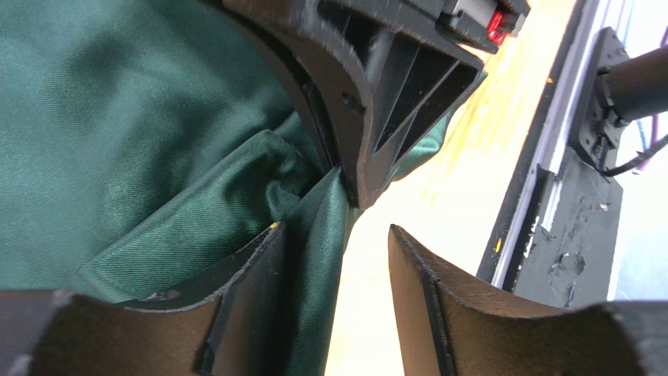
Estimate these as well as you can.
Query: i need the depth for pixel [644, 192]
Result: about 15.3 in
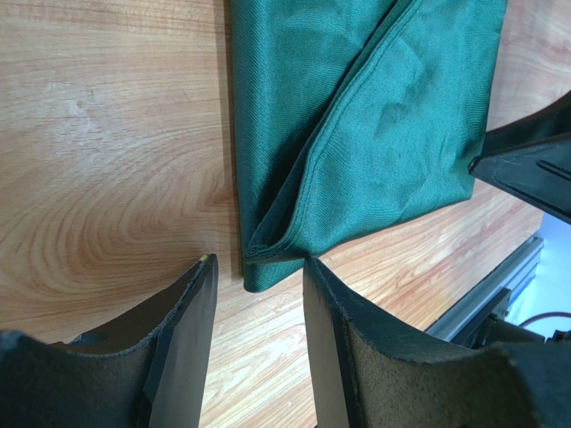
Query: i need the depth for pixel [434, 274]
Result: about 13.6 in
